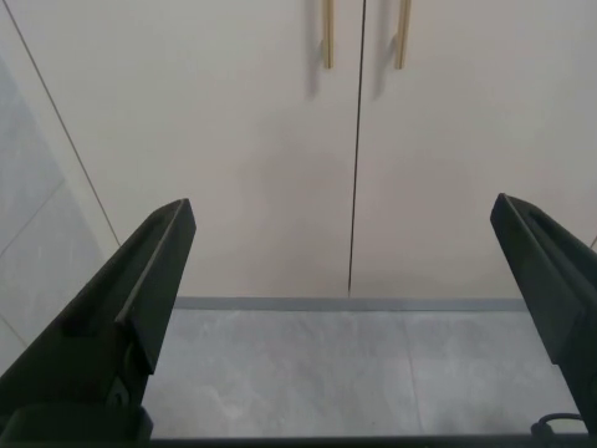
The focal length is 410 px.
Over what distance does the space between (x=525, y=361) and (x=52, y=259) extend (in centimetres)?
88.4

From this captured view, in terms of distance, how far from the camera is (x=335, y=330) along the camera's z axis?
0.88 meters

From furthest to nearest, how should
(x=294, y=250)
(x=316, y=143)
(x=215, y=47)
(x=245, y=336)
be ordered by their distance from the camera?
(x=245, y=336), (x=294, y=250), (x=316, y=143), (x=215, y=47)

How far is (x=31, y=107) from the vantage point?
0.57 meters

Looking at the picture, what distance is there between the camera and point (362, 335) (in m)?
0.87

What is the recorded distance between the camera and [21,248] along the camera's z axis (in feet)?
1.84

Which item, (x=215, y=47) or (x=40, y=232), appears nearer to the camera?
(x=215, y=47)

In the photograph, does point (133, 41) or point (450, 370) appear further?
point (450, 370)

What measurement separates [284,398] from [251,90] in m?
0.57

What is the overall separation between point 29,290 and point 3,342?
75 mm

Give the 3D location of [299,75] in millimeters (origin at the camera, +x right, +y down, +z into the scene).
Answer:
(2, -189, 519)

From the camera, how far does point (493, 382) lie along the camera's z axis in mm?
780

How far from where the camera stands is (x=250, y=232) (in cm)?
71.0

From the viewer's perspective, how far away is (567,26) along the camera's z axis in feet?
1.49

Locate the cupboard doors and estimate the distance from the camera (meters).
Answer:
(348, 149), 0.589 meters

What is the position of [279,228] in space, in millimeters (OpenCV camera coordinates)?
(-31, 7, 700)

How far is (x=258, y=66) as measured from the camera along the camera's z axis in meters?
0.52

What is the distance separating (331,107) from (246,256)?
0.33 metres
